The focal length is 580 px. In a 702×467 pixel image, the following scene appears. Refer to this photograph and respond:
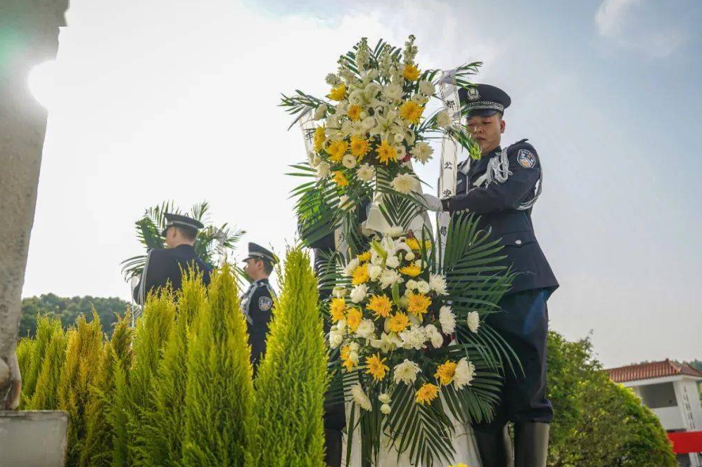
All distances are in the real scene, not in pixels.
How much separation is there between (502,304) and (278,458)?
6.07 ft

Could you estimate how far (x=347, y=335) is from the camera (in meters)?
3.41

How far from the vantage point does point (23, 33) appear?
2.05m

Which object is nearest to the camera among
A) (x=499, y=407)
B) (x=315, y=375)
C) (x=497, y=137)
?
(x=315, y=375)

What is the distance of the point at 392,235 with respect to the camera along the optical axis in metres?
3.62

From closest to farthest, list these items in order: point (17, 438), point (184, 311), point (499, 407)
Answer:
point (17, 438)
point (184, 311)
point (499, 407)

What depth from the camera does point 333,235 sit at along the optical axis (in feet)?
15.0

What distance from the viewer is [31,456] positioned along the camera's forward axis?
5.61 feet

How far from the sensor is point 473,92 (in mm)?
4079

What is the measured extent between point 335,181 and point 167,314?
1.33m

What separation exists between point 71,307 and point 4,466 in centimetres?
3515

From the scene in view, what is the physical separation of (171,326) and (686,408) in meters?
61.5

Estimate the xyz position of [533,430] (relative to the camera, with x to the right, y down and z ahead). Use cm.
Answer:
(104, 112, 331)

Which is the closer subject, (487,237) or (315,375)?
(315,375)

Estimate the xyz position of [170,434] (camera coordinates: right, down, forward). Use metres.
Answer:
(-0.79, 0.89, 2.54)

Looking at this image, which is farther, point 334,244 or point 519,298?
point 334,244

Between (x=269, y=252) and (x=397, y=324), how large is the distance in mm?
5184

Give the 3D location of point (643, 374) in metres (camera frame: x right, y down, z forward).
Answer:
(27.53, 13.28, 54.78)

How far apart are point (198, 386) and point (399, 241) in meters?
1.62

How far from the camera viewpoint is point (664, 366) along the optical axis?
54.5 metres

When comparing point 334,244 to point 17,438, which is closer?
point 17,438

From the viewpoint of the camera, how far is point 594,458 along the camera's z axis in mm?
23191

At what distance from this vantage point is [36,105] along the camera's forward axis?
78.3 inches
